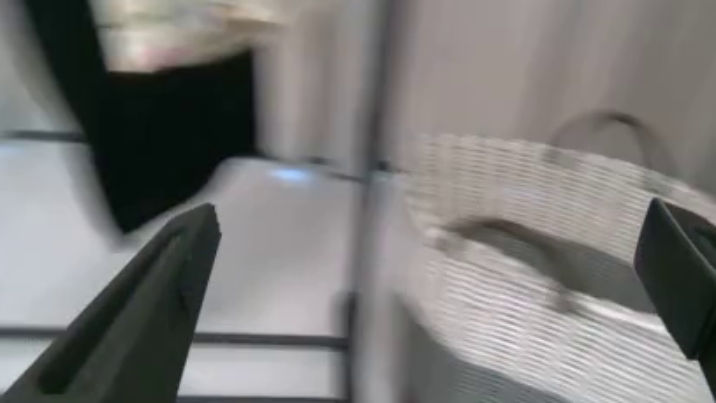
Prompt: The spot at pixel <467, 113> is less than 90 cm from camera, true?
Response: No

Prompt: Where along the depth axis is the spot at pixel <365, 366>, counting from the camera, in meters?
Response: Estimated at 1.022 m.

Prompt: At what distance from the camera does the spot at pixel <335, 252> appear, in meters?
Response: I'd estimate 1.296 m.

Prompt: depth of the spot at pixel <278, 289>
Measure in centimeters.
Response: Maybe 117.5 cm.

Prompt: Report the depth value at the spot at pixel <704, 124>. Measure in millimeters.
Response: Somewhere near 1580 mm.

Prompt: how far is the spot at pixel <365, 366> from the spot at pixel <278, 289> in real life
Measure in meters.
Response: My estimate is 0.262 m.

